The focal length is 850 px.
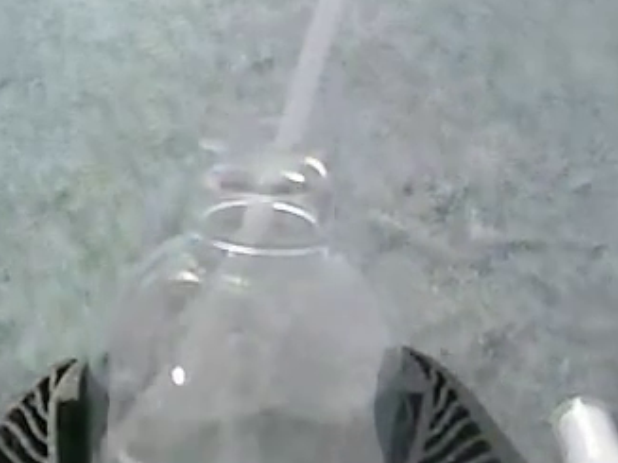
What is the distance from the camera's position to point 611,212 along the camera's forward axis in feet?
1.038

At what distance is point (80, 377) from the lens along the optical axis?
4.70 inches

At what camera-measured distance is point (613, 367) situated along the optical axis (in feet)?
0.908

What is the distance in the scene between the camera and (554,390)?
270mm

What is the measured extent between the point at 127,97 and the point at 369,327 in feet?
0.444

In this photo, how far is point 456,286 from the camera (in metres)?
0.287

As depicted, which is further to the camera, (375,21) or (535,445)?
(375,21)

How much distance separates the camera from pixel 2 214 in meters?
0.278

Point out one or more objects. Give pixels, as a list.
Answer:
- clear bottle (244,318)

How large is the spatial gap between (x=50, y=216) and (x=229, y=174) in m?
0.061

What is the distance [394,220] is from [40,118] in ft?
0.434

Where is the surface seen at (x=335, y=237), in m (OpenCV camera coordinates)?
(0.009, 0.002, 0.285)

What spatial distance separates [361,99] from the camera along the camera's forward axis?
1.088ft

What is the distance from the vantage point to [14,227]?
27.6cm

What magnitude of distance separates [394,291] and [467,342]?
28 millimetres

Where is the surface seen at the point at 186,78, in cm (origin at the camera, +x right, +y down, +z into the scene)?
(-4.7, -5.9, 32.4)
